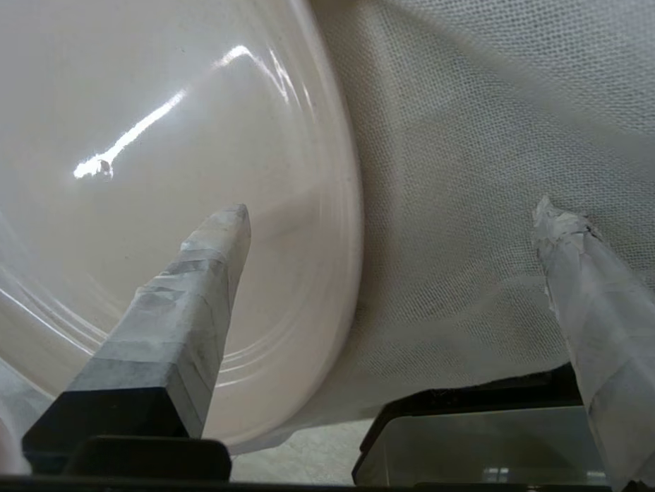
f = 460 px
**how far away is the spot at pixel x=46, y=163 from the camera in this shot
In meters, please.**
0.180m

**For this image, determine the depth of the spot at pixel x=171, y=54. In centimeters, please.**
13.8cm

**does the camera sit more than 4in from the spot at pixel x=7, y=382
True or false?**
True

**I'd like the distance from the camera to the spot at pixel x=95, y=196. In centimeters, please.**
17.7cm

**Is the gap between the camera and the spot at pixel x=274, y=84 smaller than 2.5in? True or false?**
False

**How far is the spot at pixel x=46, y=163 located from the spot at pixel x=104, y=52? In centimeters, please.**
5.7cm

